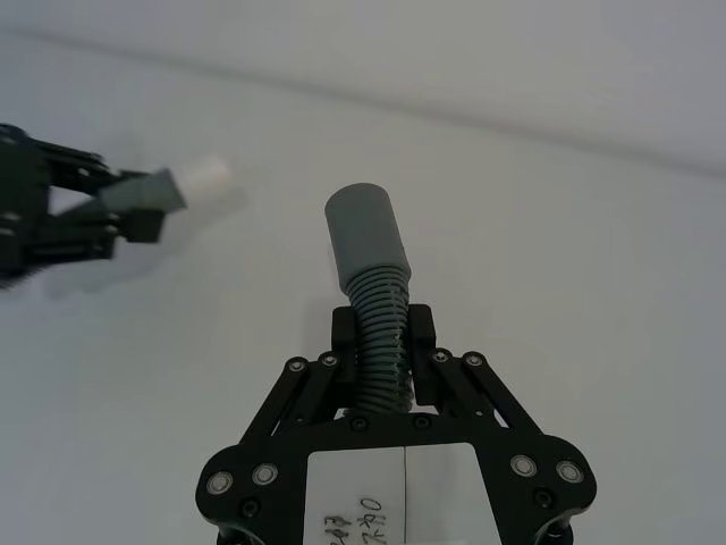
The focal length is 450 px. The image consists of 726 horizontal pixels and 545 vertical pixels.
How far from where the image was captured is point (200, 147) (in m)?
0.279

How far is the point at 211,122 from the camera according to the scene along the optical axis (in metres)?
0.292

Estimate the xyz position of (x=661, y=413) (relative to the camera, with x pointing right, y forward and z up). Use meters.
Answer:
(0.125, 0.185, -0.059)

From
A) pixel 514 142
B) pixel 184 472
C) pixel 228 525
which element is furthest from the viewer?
pixel 514 142

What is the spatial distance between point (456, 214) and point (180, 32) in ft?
0.896

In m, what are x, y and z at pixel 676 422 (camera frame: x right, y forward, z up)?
(0.129, 0.183, -0.063)

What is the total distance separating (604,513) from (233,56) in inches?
14.04

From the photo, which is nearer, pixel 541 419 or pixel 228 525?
pixel 228 525

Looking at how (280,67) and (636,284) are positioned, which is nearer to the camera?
(636,284)

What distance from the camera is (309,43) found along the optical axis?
33.4 centimetres

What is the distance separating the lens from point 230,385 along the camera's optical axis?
0.197 m

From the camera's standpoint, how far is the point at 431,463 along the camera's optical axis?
0.105 metres

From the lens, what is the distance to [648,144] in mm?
270

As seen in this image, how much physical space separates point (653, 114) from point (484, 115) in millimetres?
109

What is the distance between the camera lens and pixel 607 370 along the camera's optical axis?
196 mm

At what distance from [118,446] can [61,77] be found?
0.284 metres

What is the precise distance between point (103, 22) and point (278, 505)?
42.0 centimetres

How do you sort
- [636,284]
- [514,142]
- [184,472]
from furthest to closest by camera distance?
[514,142] > [636,284] > [184,472]

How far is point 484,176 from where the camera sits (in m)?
0.259

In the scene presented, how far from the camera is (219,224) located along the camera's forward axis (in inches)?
9.68

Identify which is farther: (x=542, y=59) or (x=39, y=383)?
(x=542, y=59)

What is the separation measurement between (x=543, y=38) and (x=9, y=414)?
1.178 feet

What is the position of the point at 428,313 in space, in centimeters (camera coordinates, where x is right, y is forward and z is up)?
(2.3, 16.2, -1.5)
